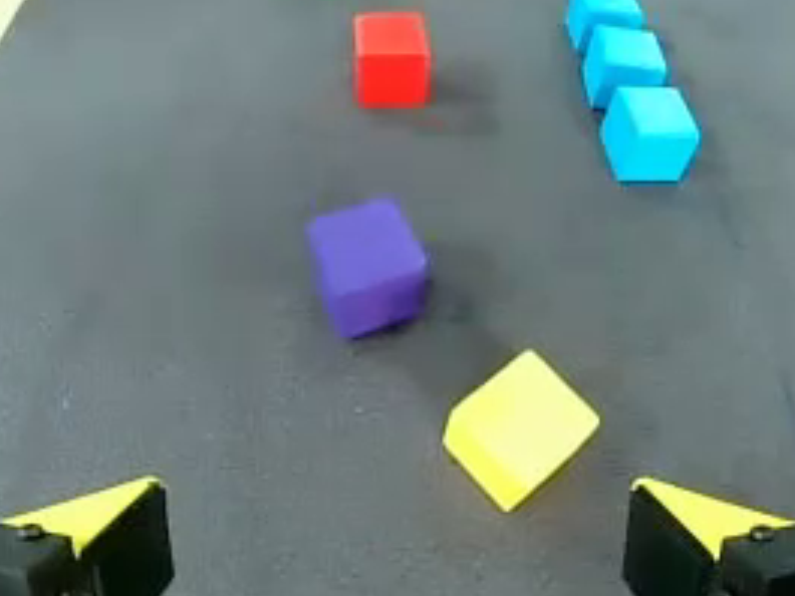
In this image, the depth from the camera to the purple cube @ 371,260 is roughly 7.6 inches.
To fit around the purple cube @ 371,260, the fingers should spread 1.3 inches.
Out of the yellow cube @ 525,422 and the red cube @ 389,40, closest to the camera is the yellow cube.
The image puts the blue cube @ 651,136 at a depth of 9.3 inches.
